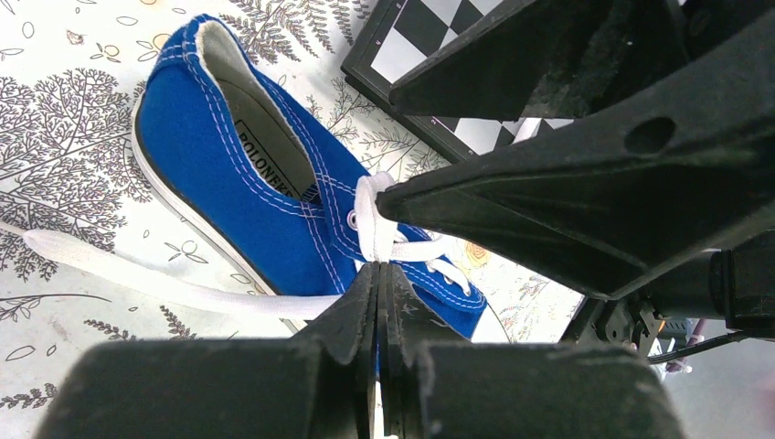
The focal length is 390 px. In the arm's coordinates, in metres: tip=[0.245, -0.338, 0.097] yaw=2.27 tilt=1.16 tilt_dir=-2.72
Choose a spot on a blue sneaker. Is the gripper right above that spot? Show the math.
Blue sneaker: pixel (249, 168)
Where the gripper would land: (305, 283)
Error right in the image ≈ -0.047 m
Error up in the image ≈ 0.040 m
Image right, in the arm's axes = (cos(yaw), sin(yaw)) = (cos(2.27), sin(2.27)) = (-0.644, 0.765)
Image up, in the arm's axes = (-sin(yaw), cos(yaw)) = (-0.765, -0.644)
Move = error right × image right + error up × image up = -0.047 × (-0.644, 0.765) + 0.040 × (-0.765, -0.644) = (0.000, -0.062) m
New position = tip + move = (0.245, -0.338) + (0.000, -0.062) = (0.245, -0.400) m
Distance to move = √(0.000² + (-0.062)²) = 0.062 m
Lined up (within 0.02 m)? 0.062 ≥ 0.02, so no
